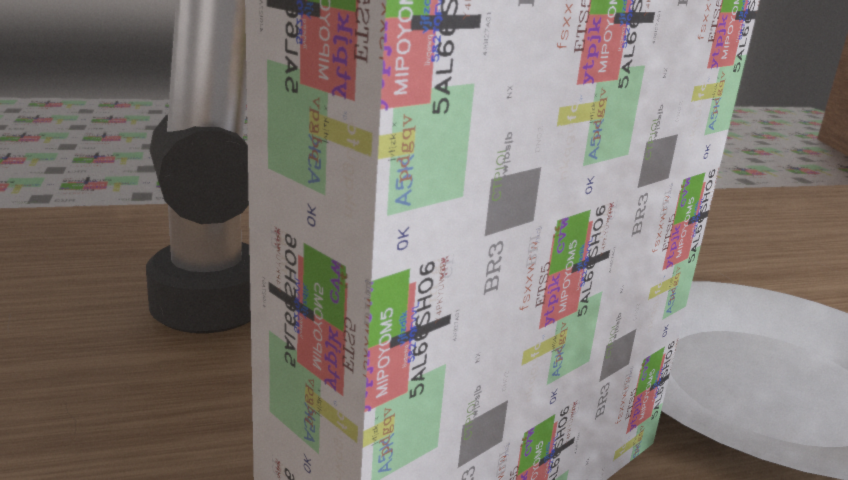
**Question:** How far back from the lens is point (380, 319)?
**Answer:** 7.5 in

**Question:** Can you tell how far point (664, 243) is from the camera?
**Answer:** 11.6 in

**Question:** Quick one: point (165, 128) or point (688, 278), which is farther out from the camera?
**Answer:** Point (165, 128)

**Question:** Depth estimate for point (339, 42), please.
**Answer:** 6.7 in

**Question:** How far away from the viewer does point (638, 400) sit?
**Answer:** 13.1 in

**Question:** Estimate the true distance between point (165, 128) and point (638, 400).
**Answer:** 11.6 in

